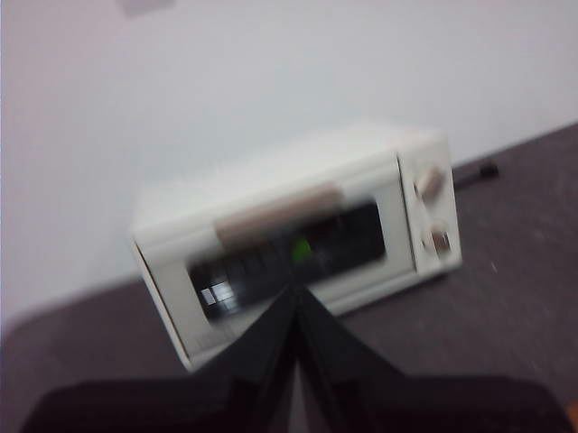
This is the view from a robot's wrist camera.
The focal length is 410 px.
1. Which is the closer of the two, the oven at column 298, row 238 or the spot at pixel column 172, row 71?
oven at column 298, row 238
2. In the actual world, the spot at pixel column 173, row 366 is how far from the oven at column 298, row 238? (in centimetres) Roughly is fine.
24
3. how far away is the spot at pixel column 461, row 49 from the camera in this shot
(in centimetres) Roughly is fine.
84
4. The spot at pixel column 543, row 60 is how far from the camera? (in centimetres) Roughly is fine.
90
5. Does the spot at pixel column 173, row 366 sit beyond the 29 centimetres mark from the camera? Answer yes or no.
yes
